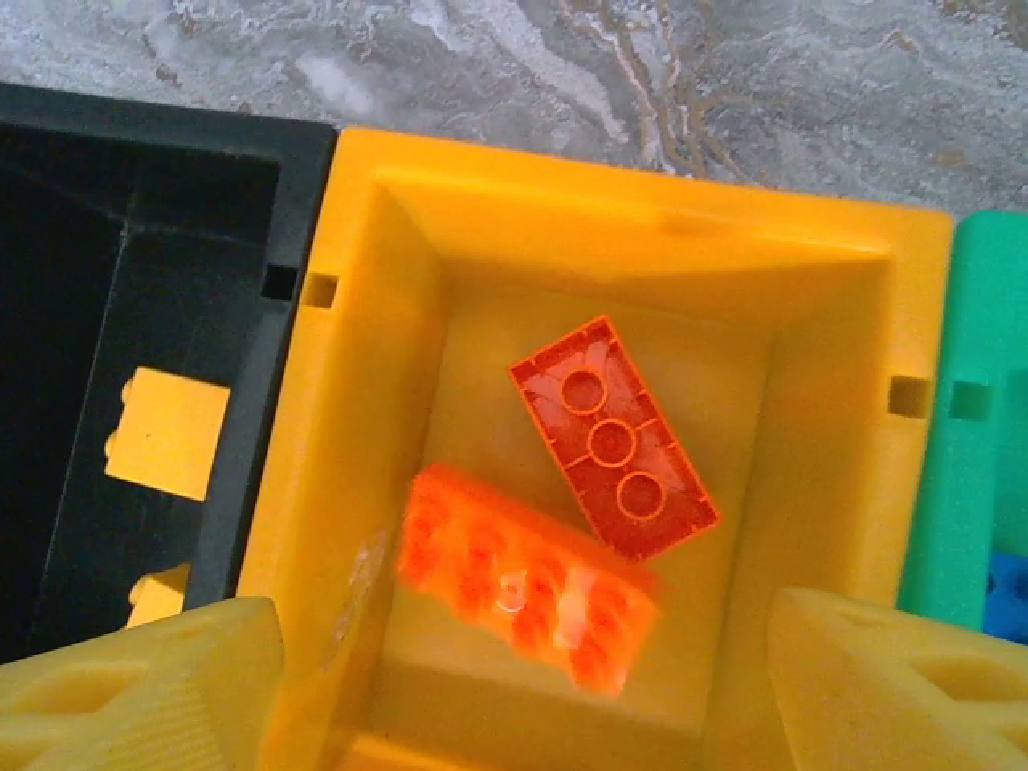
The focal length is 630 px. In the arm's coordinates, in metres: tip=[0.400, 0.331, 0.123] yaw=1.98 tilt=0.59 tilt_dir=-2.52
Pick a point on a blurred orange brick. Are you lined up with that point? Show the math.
Blurred orange brick: pixel (530, 577)
Where the gripper would land: (555, 568)
Gap right in the picture ≈ -0.006 m
Gap up in the picture ≈ -0.002 m
Picture right, in the arm's axes = (cos(yaw), sin(yaw)) = (cos(1.98), sin(1.98)) = (-0.398, 0.917)
Picture up, in the arm's axes = (-sin(yaw), cos(yaw)) = (-0.917, -0.398)
Move = gap right × picture right + gap up × picture up = -0.006 × (-0.398, 0.917) + (-0.002) × (-0.917, -0.398) = (0.004, -0.005) m
Goal = tip + move = (0.400, 0.331) + (0.004, -0.005) = (0.404, 0.326) m
Distance to move = √(0.004² + (-0.005)²) = 0.006 m
Lined up (within 0.02 m)? 0.006 < 0.02, so yes
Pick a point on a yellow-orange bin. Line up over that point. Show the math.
Yellow-orange bin: pixel (641, 199)
Where the gripper would land: (555, 568)
Gap right in the picture ≈ 0.022 m
Gap up in the picture ≈ 0.073 m
Picture right, in the arm's axes = (cos(yaw), sin(yaw)) = (cos(1.98), sin(1.98)) = (-0.398, 0.917)
Picture up, in the arm's axes = (-sin(yaw), cos(yaw)) = (-0.917, -0.398)
Move = gap right × picture right + gap up × picture up = 0.022 × (-0.398, 0.917) + 0.073 × (-0.917, -0.398) = (-0.076, -0.009) m
Goal = tip + move = (0.400, 0.331) + (-0.076, -0.009) = (0.324, 0.322) m
Distance to move = √((-0.076)² + (-0.009)²) = 0.077 m
Lined up before the move (within 0.02 m)? 0.077 ≥ 0.02, so no
